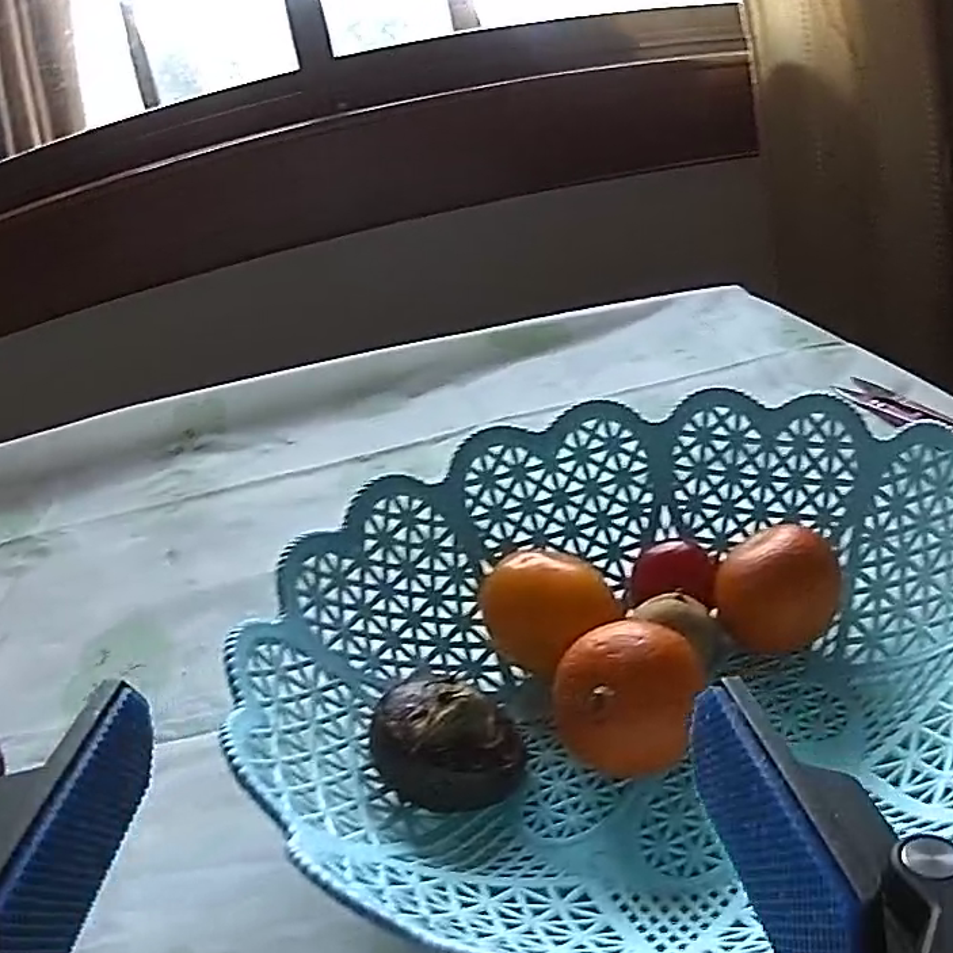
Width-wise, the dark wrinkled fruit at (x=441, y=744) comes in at 1.6 inches.
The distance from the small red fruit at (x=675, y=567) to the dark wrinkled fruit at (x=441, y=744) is 3.8 inches.
